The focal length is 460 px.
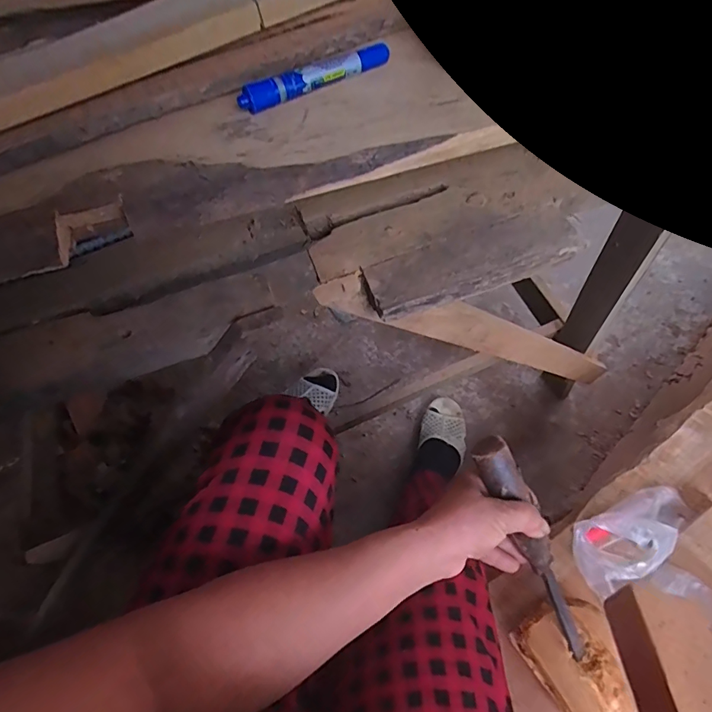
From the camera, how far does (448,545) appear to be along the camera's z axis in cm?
34.1

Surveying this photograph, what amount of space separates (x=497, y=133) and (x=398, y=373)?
75.4cm

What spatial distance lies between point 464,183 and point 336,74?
15.6 centimetres

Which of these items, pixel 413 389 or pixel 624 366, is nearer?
pixel 413 389

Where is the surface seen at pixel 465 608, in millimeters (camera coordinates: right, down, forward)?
(97, 222, 403)

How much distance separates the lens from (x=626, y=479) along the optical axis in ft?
1.960

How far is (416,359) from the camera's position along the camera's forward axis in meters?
1.106

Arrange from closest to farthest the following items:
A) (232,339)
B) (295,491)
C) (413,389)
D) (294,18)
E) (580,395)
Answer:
1. (295,491)
2. (232,339)
3. (294,18)
4. (413,389)
5. (580,395)

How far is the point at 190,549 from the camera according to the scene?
31.5 cm

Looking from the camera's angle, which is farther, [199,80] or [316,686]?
[199,80]

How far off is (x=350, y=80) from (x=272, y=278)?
73.4 cm

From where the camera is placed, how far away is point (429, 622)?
38.9 centimetres

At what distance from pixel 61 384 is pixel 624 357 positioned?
110.8 cm

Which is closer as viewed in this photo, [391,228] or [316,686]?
[316,686]

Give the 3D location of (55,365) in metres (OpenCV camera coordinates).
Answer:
(-0.258, 0.008, 0.392)

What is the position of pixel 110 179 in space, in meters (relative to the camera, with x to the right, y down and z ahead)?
(-0.190, -0.136, 0.353)

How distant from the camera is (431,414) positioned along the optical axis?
95.9cm

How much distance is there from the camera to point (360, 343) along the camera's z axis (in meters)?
1.120

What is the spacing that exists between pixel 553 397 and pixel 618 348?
21.3cm

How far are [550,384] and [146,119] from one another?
3.081 ft

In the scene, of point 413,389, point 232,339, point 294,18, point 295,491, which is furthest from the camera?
point 413,389

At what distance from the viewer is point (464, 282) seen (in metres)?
0.392

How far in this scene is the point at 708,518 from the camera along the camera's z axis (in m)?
0.513
